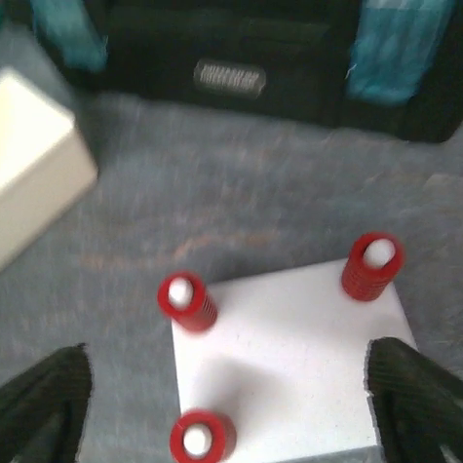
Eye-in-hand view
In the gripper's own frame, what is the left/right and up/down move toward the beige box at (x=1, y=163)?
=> Shift 21.4 cm left and 3.2 cm down.
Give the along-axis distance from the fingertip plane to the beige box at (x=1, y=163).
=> 28.3 cm from the fingertips.
